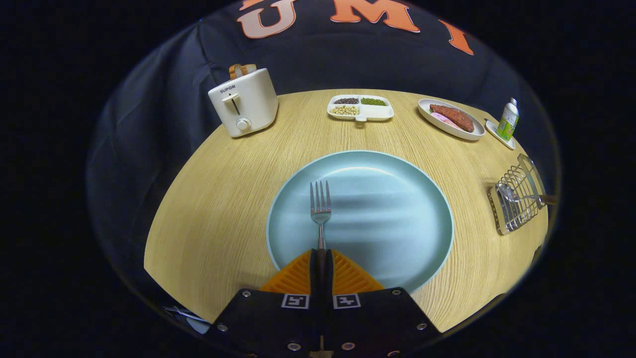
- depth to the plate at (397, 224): 17 cm.
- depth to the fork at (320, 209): 19 cm.
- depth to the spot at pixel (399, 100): 40 cm.
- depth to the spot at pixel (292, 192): 20 cm.
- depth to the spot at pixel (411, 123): 31 cm.
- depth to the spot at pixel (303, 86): 57 cm.
